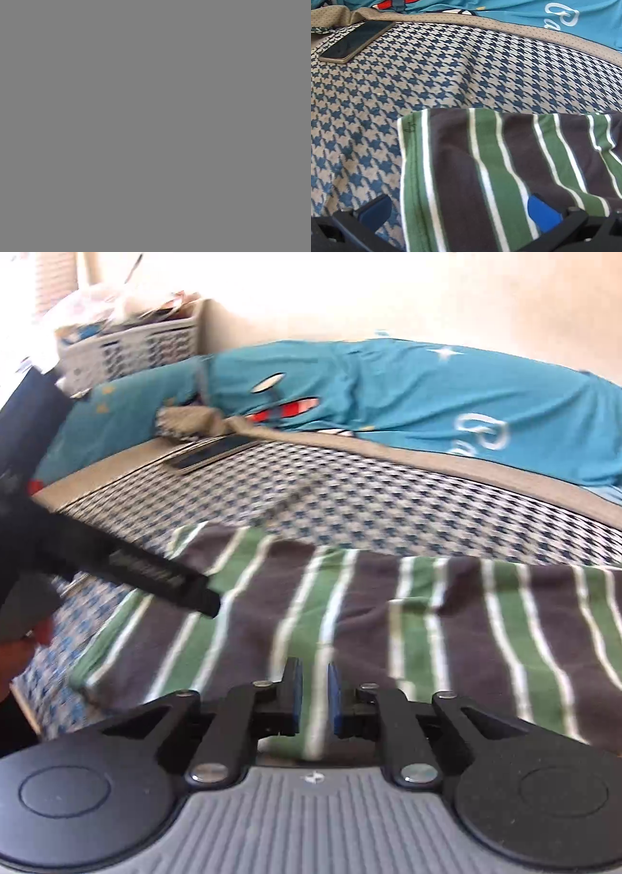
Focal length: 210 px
How far from the camera would you say the houndstooth cover at (x=348, y=111) is?
=> 23.2 centimeters.
Please report the distance between the lens and the surface at (x=542, y=64).
=> 32.2 centimeters.
Does the camera see the surface at (x=540, y=178) from a shorter distance than the surface at (x=451, y=93)? Answer yes or no.
=> Yes.
What's the front-to-back distance from the surface at (x=491, y=120) to the surface at (x=365, y=11), relative to the camera?
=> 18.9 centimeters.
How far is the surface at (x=454, y=174) from me, looking through this camera?
=> 18.1 centimeters.
Estimate the distance from the camera to the surface at (x=382, y=158).
=> 19.3 centimeters.
